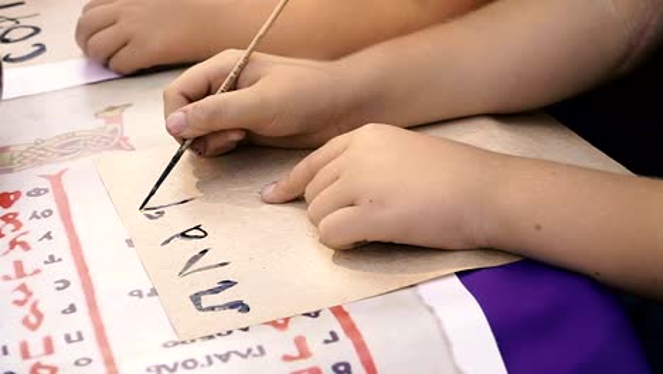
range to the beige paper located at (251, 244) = 817 mm
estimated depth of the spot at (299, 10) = 1028 mm
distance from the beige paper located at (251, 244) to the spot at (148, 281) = 66 mm
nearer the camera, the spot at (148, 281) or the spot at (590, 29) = The spot at (148, 281)
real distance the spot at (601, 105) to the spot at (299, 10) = 246 mm
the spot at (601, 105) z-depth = 1089 mm
